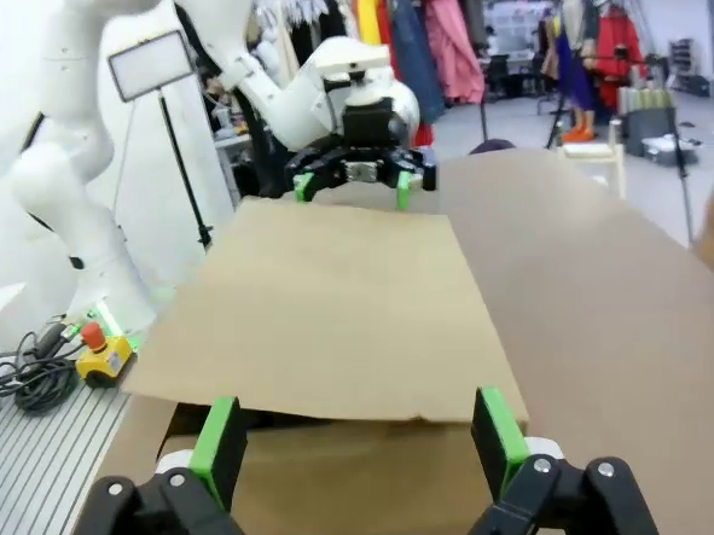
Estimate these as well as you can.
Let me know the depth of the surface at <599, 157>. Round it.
About 2.2 m.
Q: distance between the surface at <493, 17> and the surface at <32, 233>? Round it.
My estimate is 5.6 m.
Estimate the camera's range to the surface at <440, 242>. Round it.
About 0.3 m from the camera.
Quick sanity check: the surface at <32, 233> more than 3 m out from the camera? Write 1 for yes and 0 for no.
0
